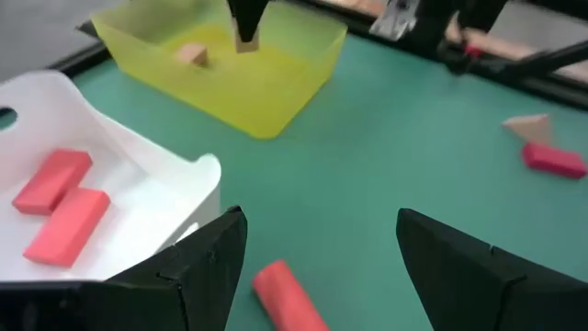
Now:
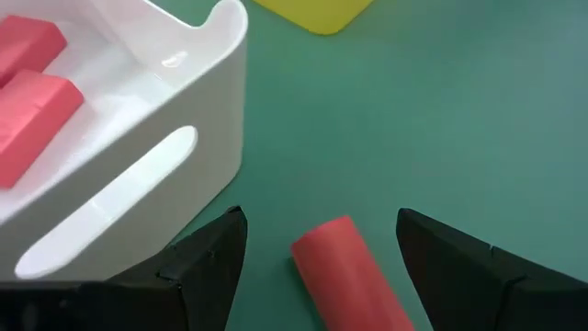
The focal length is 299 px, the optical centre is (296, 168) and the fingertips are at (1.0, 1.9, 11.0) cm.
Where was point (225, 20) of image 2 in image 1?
[210, 166]
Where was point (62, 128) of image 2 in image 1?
[98, 222]
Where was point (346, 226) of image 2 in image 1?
[283, 267]
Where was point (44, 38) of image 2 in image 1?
[81, 163]
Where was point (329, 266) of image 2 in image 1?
[274, 290]
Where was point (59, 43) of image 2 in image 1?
[88, 163]
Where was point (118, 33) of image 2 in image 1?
[130, 156]
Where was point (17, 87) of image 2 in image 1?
[71, 202]
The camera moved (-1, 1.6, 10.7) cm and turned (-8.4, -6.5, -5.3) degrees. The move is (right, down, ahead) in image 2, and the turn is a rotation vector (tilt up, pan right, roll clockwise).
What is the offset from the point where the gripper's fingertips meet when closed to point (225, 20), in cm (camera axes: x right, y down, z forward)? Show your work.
Match in image 1: (210, 166)
Lens distortion: small
Corrected for the turn = (210, 166) rotated by (8.4, 6.5, 5.3) degrees = (247, 116)
Shift in y = 116 - 20 = 96 px
Pixels from centre = 116 - 168 = -52 px
Depth = (focal length * move down - pixels from centre * move ahead) / shift = (299 * 1.6 - (-52) * 10.7) / 96 = (478.4 - (-556.4)) / 96 = 1034.8 / 96 = 10.8 cm
Right of the camera = (x - centre x) * depth / focal length = (225 - 296) * 10.8 / 299 = -2.6 cm
Down from the camera = (y - centre y) * depth / focal length = (20 - 168) * 10.8 / 299 = -5.3 cm
Offset = (right, down, depth) - fingertips = (-2.6, -5.3, 10.8) - (1.0, 1.9, 11.0) = (-3.6, -7.2, -0.2) cm
Would closing now pinch that exact spot? no
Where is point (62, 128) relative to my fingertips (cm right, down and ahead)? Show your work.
Match in image 1: (98, 222)
Lens distortion: small
Corrected for the turn = (98, 222) rotated by (8.4, 6.5, 5.3) degrees = (144, 160)
Shift in x = 144 - 62 = 82 px
Pixels from centre = 144 - 296 = -152 px
Depth = (focal length * move right - pixels from centre * move ahead) / shift = (299 * (-1) - (-152) * 10.7) / 82 = (-299 - (-1626.4)) / 82 = 1327.4 / 82 = 16.2 cm
Right of the camera: about -12.9 cm
Down from the camera: about -2.2 cm
Offset = (right, down, depth) - fingertips = (-12.9, -2.2, 16.2) - (1.0, 1.9, 11.0) = (-13.9, -4.1, 5.2) cm
Would closing now pinch that exact spot? no
